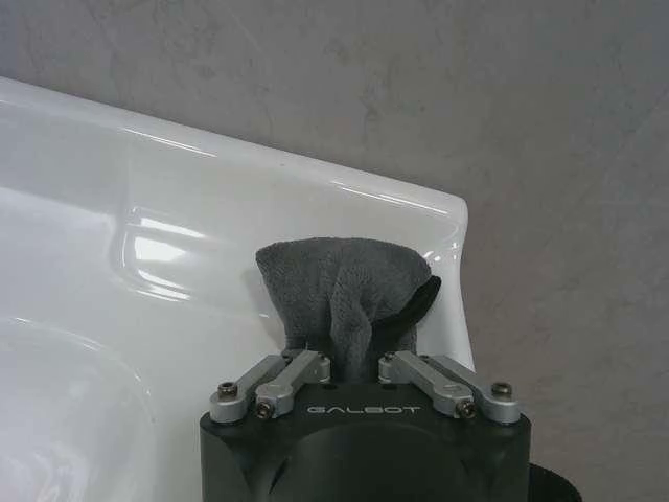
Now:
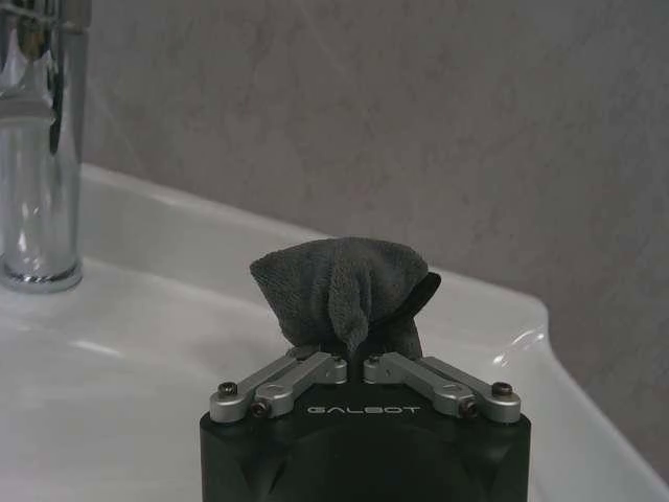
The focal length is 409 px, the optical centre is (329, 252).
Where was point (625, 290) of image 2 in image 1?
[589, 198]
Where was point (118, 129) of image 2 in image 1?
out of view
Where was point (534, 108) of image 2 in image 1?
out of view
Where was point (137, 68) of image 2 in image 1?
out of view
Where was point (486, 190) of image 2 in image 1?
[364, 54]
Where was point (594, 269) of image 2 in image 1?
[541, 170]
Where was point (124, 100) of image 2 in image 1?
out of view
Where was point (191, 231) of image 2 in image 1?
out of view
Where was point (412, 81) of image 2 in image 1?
out of view
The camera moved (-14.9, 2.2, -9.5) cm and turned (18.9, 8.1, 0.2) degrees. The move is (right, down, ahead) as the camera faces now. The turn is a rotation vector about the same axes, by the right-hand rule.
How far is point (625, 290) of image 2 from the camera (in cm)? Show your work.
Match in image 1: (589, 198)
Lens distortion: small
Without the rotation = (589, 198) rotated by (-18.9, -8.1, -0.2) degrees = (516, 333)
Parallax in x = 516 − 625 = -109 px
Pixels from centre = 516 − 329 = 187 px
Depth = (focal length × move right − pixels from centre × move ahead) ÷ parallax = (409 × (-14.9) − 187 × (-9.5)) ÷ (-109) = (-6094.1 − (-1776.5)) ÷ (-109) = -4317.6 ÷ (-109) = 39.6 cm
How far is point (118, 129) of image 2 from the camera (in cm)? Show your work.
Match in image 1: out of view, so can't triangulate
Depth ≈ 32.3 cm
